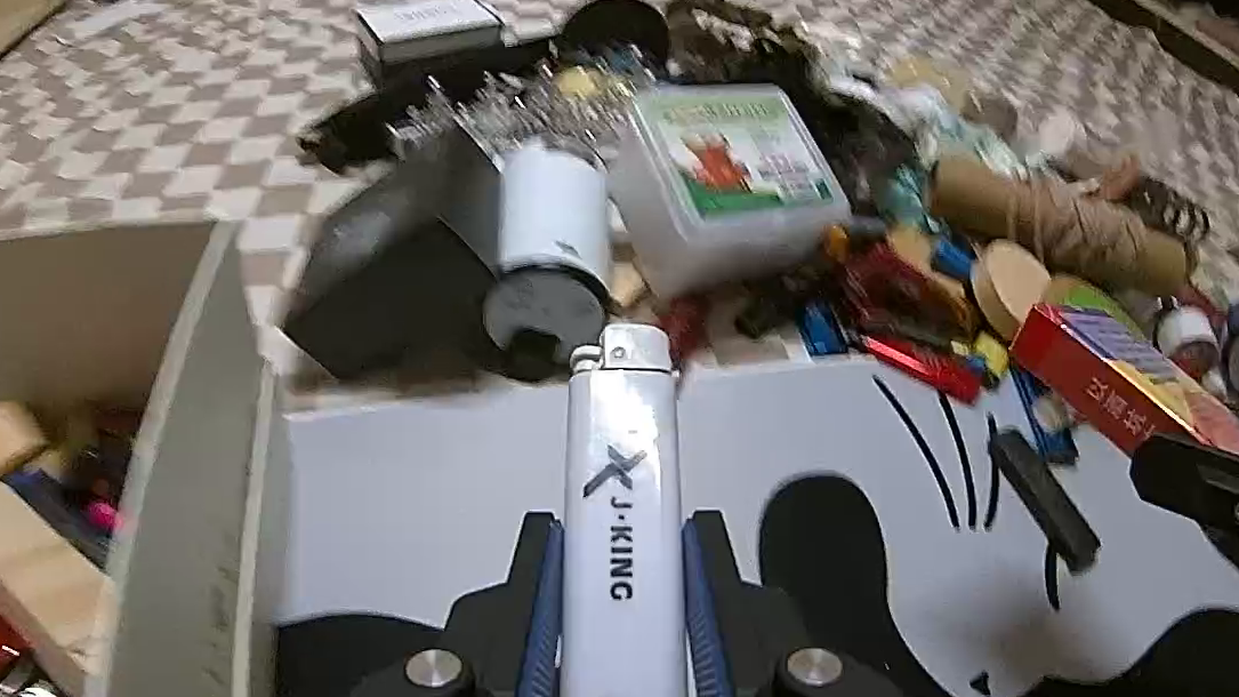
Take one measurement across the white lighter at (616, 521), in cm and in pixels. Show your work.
True span: about 2.0 cm
Opposite edges: (564, 521), (680, 521)
Span in pixels = 680 - 564 = 116 px
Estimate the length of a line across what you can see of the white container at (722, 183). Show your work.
True span: about 10.5 cm
Opposite edges: (691, 87), (757, 276)
Span in pixels = sqrt((757 - 691)^2 + (276 - 87)^2) = 200 px
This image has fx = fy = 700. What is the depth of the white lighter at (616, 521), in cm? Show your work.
Distance from the camera = focal length * true span / span in pixels = 700 * 2.0 / 116 = 12.1 cm
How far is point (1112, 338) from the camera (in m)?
0.172
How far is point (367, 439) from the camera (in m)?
0.298
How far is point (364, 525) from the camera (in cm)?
26.7
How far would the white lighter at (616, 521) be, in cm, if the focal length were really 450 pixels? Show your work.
Distance from the camera = focal length * true span / span in pixels = 450 * 2.0 / 116 = 7.8 cm
